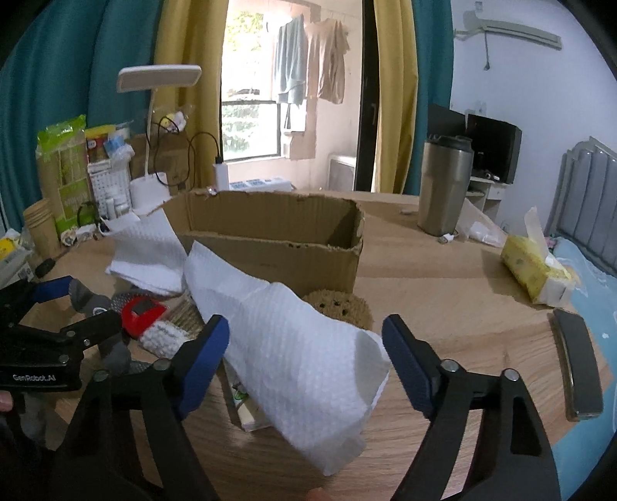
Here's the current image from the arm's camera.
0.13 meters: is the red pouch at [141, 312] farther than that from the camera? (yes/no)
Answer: yes
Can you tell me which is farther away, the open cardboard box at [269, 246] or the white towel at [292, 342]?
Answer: the open cardboard box
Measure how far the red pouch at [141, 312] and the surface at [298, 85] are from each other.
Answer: 1.67 meters
